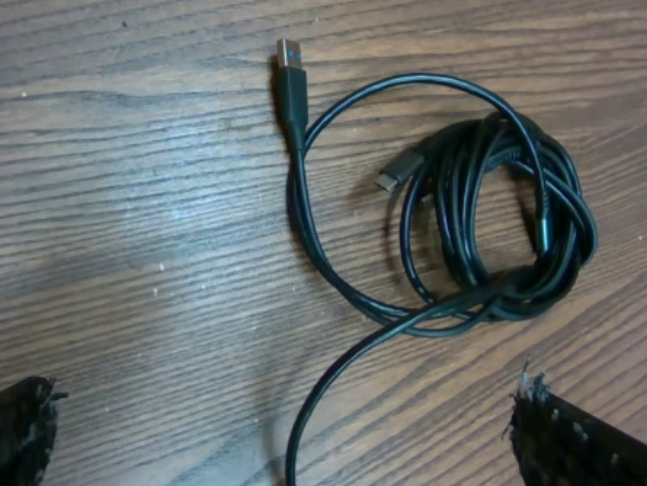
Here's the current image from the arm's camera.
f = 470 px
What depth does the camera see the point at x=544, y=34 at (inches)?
11.2 in.
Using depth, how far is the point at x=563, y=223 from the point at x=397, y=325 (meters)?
0.128 m.
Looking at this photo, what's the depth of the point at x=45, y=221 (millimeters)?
182 mm.
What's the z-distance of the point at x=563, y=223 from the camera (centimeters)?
26.6 cm.
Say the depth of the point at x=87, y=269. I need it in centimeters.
18.7 cm.
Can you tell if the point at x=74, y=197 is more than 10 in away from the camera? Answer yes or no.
No.
